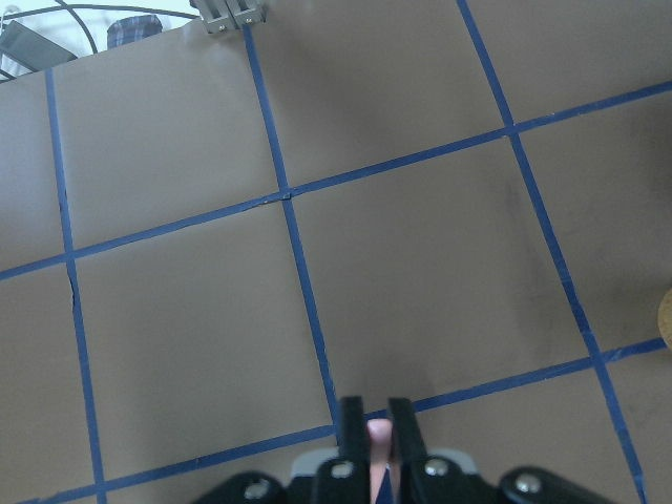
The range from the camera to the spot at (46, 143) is 22 in.
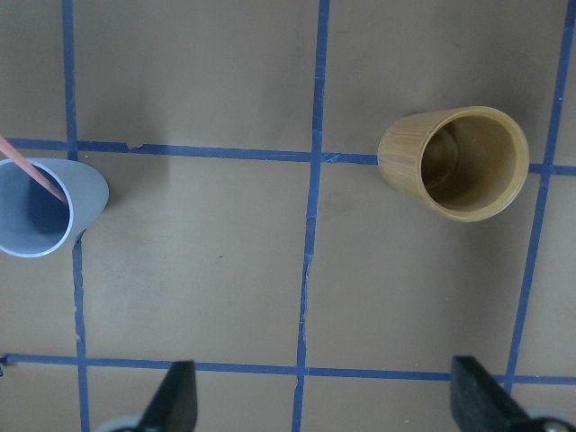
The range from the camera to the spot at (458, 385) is 5 in.
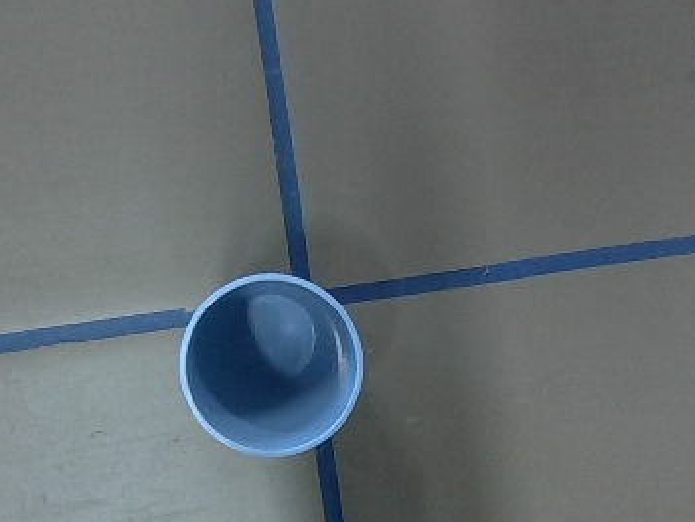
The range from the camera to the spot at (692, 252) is 20 in.
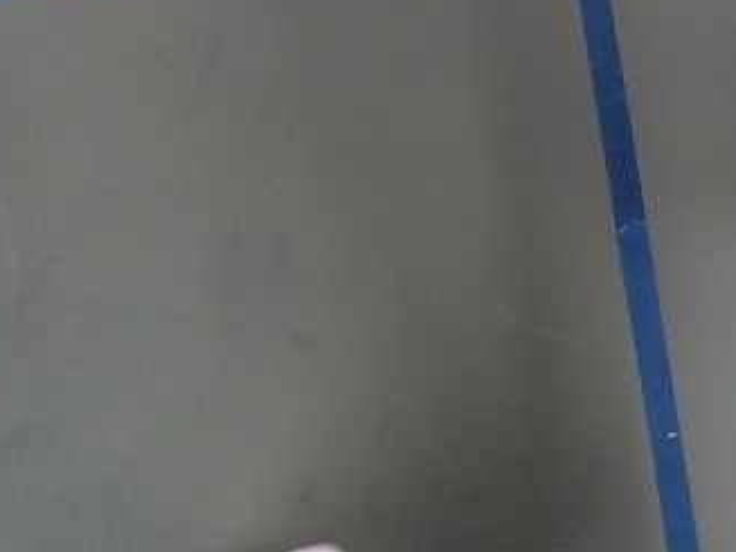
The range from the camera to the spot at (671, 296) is 13 in.
